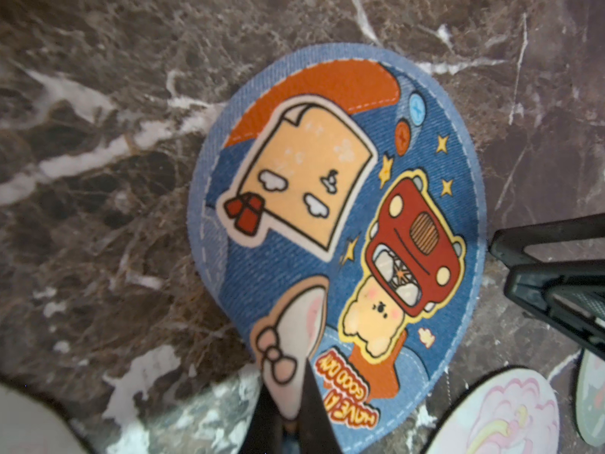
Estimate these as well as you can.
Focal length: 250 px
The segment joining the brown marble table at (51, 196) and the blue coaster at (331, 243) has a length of 8.6 centimeters.
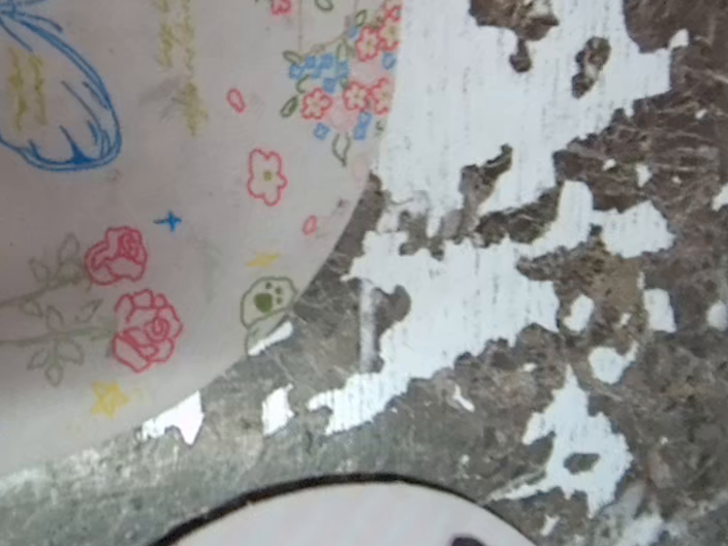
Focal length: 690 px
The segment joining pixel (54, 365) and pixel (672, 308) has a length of 16.4 centimeters.
